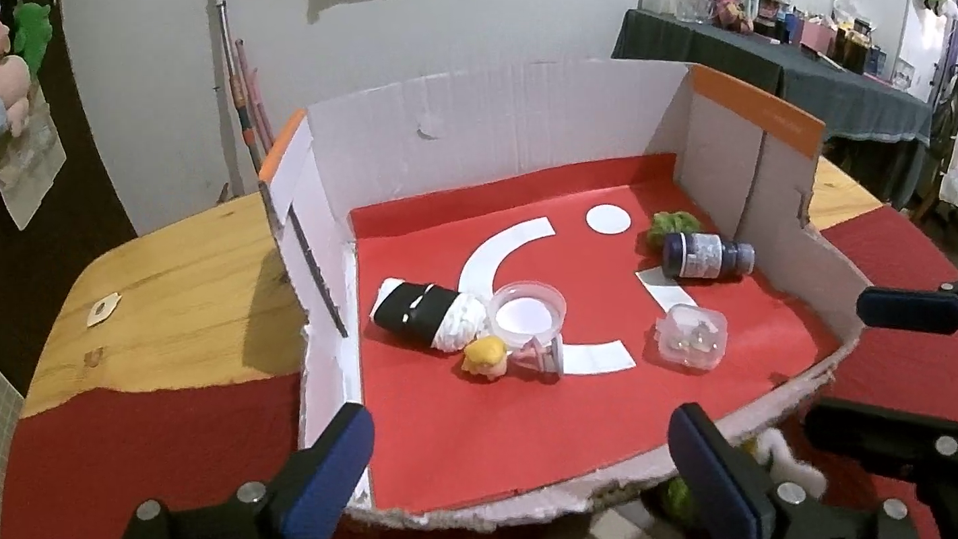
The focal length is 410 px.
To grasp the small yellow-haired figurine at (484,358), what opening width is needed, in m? 0.022 m
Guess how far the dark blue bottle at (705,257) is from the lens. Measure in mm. 235 mm
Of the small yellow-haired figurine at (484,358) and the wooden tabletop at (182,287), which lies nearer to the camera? The small yellow-haired figurine
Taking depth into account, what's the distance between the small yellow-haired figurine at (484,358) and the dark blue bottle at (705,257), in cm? 14.6 cm
